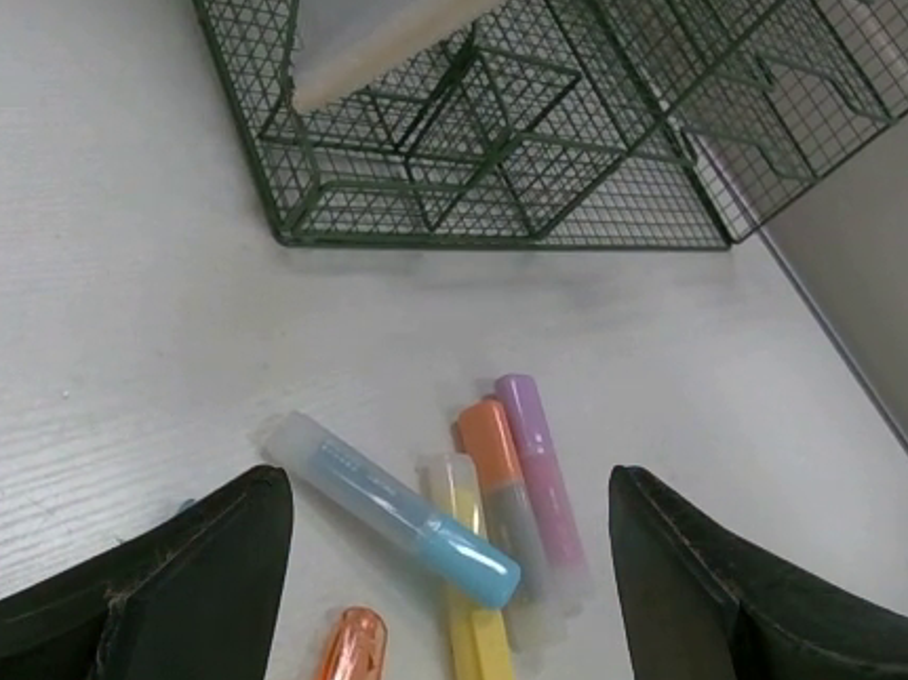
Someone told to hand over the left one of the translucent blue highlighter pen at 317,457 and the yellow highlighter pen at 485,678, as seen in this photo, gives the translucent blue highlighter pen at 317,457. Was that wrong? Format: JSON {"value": "no"}
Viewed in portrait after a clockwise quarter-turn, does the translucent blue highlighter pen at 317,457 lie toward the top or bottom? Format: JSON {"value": "top"}
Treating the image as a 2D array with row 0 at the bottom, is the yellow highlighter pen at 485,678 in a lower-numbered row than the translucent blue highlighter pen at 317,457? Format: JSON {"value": "yes"}
